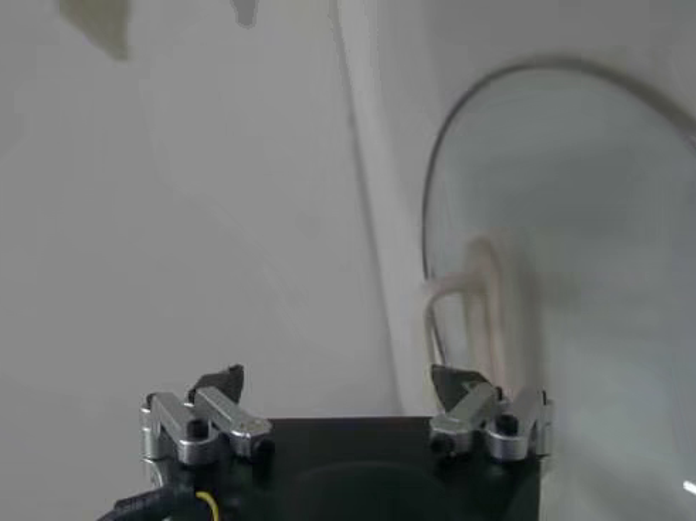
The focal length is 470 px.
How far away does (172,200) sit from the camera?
0.50 m

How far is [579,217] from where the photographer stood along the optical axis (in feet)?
0.74

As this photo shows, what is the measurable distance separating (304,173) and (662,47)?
0.40m

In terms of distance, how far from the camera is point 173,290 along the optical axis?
50.9cm

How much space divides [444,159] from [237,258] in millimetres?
274

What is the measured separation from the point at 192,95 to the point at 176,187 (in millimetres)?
100

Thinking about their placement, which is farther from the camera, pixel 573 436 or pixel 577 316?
pixel 573 436

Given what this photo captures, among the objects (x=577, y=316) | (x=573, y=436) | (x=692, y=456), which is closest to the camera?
(x=692, y=456)

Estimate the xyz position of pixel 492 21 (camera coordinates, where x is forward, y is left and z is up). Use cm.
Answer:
(25.7, -7.7, 12.8)

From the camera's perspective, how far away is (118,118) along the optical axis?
1.549 ft

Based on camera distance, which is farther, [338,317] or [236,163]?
[338,317]

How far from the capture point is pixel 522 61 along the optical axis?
24.1 centimetres

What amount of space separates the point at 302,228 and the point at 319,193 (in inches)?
1.79

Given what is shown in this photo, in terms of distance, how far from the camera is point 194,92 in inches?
19.27

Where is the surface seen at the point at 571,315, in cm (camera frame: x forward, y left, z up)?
(24.7, -11.4, -2.8)

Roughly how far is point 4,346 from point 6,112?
24.5 cm

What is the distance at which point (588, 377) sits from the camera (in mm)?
244

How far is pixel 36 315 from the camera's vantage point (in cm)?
47.4

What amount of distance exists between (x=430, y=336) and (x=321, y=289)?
155 millimetres

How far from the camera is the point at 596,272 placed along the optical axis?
8.81 inches

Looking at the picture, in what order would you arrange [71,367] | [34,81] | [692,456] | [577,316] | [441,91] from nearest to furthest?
1. [692,456]
2. [577,316]
3. [441,91]
4. [34,81]
5. [71,367]

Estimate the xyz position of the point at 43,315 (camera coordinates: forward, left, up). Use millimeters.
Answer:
(476, 329, -59)

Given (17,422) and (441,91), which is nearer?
(441,91)
